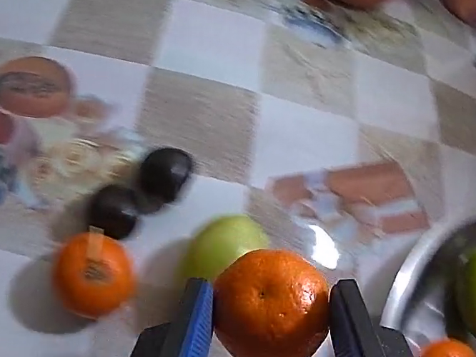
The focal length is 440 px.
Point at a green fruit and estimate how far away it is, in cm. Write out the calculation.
Pixel: (219, 252)
Opposite edges: (175, 274), (256, 222)
Size in the image = sqrt((256 - 175)^2 + (274 - 222)^2) = 96 px
True size ≈ 4.2 cm
Depth = focal length * true size / size in the image = 440 * 4.2 / 96 = 19.2 cm
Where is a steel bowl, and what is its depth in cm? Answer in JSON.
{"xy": [409, 268], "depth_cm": 20.7}
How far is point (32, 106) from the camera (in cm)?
21.2
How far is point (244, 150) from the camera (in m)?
0.241
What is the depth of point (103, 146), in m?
0.216
